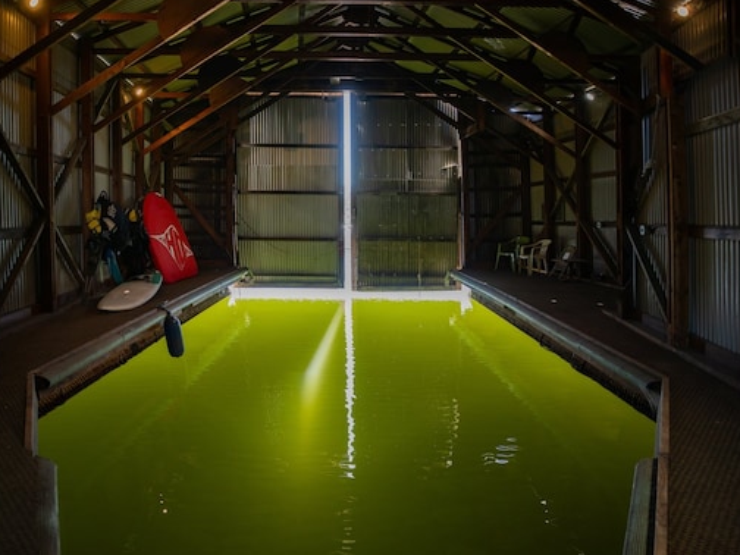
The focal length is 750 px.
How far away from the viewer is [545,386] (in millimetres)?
6870

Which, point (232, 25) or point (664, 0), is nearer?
point (664, 0)

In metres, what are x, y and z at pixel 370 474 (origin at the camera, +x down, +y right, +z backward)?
(1.17, 0.00, -4.40)

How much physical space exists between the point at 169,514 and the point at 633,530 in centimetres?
221

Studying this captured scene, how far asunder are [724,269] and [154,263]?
7.81m

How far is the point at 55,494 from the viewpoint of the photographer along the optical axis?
3.35m

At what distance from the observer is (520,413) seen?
5.91 m

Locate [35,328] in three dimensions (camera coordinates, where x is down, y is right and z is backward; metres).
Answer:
(0.50, -3.28, -7.16)

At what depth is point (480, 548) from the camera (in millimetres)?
3438

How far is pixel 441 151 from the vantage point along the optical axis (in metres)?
15.0

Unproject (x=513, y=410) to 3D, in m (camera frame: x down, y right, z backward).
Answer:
(1.06, 1.14, -6.00)

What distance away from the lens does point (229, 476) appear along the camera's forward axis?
435 centimetres

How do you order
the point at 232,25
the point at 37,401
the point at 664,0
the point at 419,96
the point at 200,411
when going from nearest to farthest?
1. the point at 37,401
2. the point at 200,411
3. the point at 664,0
4. the point at 232,25
5. the point at 419,96

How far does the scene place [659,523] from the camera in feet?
9.82

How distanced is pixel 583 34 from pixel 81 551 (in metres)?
8.45

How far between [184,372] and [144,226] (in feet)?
12.9

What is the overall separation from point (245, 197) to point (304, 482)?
11.0m

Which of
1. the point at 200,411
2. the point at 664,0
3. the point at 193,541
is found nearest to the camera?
the point at 193,541

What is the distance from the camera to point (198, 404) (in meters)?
6.10

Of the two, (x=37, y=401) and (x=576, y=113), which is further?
(x=576, y=113)

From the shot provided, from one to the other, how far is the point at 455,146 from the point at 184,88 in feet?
17.6

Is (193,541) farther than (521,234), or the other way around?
(521,234)

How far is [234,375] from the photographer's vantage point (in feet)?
23.9
